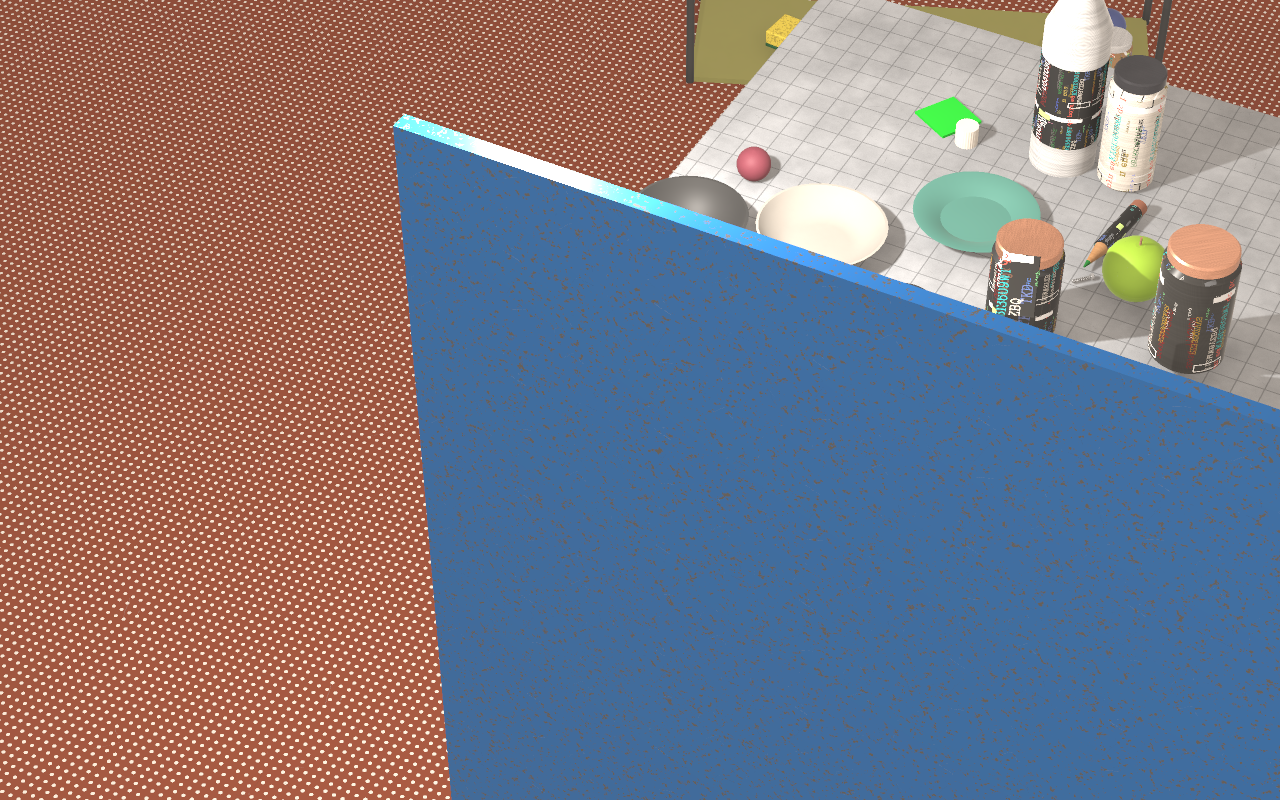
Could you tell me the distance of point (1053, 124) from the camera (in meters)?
2.99

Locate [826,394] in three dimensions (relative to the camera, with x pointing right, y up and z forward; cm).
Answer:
(16.7, 0.5, 236.1)

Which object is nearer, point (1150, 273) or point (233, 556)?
point (1150, 273)

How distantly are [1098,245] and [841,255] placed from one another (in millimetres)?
284

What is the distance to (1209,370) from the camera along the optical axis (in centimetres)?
279.2

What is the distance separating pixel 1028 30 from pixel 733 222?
6.407ft

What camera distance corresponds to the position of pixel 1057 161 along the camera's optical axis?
302.3cm

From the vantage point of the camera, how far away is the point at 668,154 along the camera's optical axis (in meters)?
4.51

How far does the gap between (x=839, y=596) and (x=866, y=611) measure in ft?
0.10

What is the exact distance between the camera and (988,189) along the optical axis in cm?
300.7

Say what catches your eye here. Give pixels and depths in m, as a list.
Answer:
- bowl [825,221]: 2.976 m
- jar [1195,299]: 2.718 m

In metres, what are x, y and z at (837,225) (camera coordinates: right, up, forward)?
(0.222, 0.196, 2.970)

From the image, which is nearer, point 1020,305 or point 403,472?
point 1020,305

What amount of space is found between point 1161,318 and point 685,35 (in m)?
2.13

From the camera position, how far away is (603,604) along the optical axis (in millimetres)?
2720

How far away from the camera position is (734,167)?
10.017 ft

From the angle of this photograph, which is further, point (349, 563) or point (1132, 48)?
point (1132, 48)

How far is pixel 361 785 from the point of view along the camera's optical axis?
11.601ft
